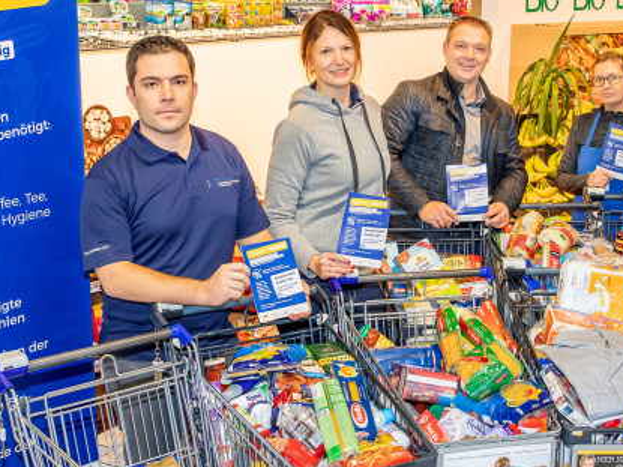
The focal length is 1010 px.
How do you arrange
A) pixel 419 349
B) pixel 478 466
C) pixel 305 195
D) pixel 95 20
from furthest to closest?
pixel 95 20, pixel 305 195, pixel 419 349, pixel 478 466

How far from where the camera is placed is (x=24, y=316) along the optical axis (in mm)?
3216

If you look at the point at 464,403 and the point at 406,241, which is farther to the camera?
the point at 406,241

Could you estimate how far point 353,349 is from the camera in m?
2.92

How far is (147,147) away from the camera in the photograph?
120 inches

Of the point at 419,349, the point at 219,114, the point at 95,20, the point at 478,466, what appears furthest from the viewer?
the point at 95,20

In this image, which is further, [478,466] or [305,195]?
[305,195]

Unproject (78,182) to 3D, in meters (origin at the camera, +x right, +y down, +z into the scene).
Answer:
(-0.75, -0.16, 3.31)

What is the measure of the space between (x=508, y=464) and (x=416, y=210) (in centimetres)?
158

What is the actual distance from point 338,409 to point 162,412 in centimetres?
56

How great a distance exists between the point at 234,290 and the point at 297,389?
0.36 m

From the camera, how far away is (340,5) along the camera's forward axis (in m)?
8.91

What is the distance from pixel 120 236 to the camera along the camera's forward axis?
2.97m

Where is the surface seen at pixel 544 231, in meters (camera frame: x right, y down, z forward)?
(0.88, -0.01, 3.77)

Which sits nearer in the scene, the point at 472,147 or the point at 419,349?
the point at 419,349

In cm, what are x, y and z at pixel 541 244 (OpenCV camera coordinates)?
(87, 4, 379)

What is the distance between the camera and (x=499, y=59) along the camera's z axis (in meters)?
6.45

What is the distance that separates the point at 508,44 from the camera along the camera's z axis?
6.45 m

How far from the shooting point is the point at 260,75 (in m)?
6.25

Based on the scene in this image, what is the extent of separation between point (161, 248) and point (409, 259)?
85 cm

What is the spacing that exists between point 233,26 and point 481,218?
473 cm

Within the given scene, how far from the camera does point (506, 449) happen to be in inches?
98.3

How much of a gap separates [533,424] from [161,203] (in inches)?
49.7
